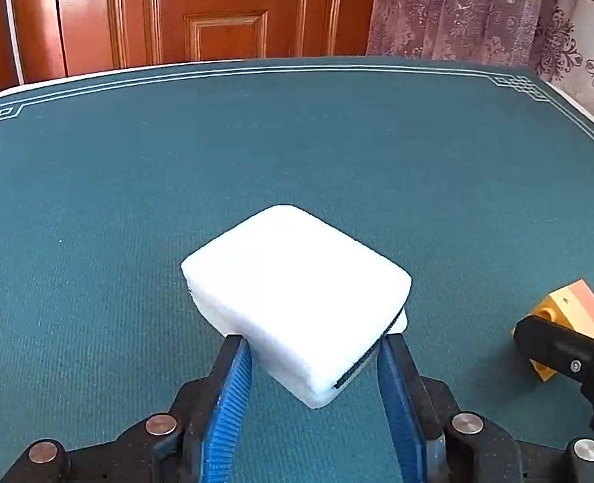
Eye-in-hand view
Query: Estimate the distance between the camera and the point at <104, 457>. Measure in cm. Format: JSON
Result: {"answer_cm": 7.1}
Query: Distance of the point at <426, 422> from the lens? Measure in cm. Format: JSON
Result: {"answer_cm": 7.7}
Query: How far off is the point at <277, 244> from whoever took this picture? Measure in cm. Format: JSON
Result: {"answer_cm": 12.6}
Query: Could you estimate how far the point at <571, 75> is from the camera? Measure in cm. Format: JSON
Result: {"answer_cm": 46.7}
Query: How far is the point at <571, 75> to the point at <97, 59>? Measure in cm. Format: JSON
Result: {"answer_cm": 93.4}
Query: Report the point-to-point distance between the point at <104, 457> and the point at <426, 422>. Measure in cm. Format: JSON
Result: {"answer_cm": 6.8}
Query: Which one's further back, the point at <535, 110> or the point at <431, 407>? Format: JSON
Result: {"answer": "point at <535, 110>"}
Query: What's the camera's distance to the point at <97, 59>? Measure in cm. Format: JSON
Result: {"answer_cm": 79.8}
